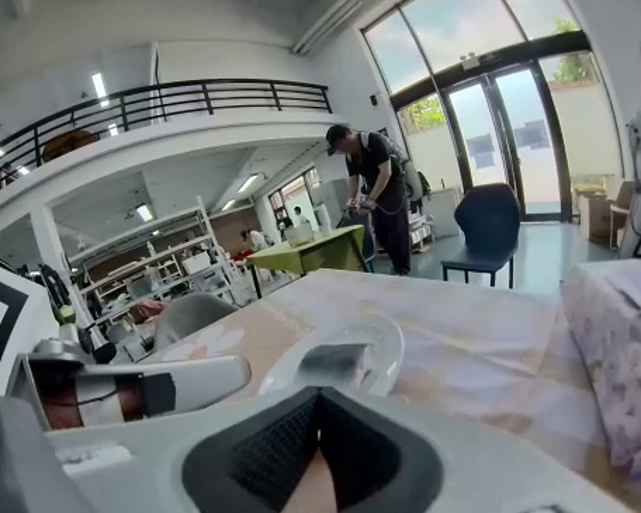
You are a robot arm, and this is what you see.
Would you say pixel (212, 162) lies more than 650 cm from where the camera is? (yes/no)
No.

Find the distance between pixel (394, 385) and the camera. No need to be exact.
15 cm.

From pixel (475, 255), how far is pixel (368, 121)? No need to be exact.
372 cm.

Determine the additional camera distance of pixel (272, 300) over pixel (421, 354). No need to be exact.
28 cm.

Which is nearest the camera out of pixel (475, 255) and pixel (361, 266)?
Pixel (475, 255).

